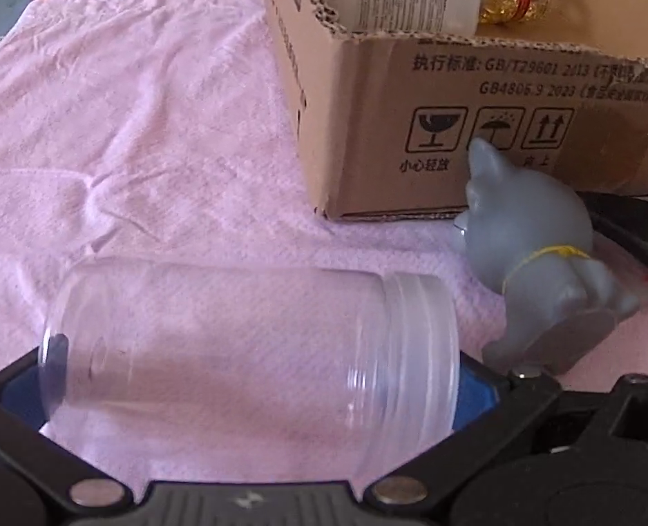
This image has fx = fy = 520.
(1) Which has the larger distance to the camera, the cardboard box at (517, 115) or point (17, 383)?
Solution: the cardboard box at (517, 115)
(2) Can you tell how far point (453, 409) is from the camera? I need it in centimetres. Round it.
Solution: 12 centimetres
